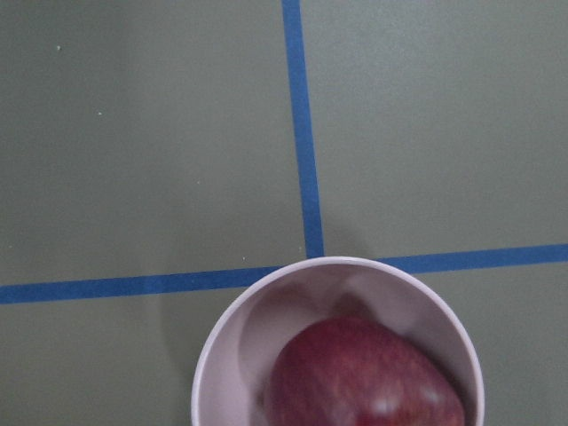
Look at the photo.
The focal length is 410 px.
Input: If I'm looking through this camera, how far away is the spot at pixel (308, 379)? In m, please. Just the number.
Output: 0.166
Input: Which one is more distant from the lens: the spot at pixel (229, 374) or the spot at pixel (447, 291)?
Output: spot at pixel (447, 291)
Input: please estimate depth for the spot at pixel (402, 233)
In m, please. Just the number.
Output: 0.228
Input: How far away from the viewer does the spot at pixel (155, 120) sit? In m, please. Just the number.
Output: 0.225
Input: Find the distance between the spot at pixel (272, 20) and the camera. In m, please. Just the number.
Output: 0.229
Input: How far away does the spot at pixel (322, 217) sit from the point where this was shot? In m, please. Just the number.
Output: 0.226
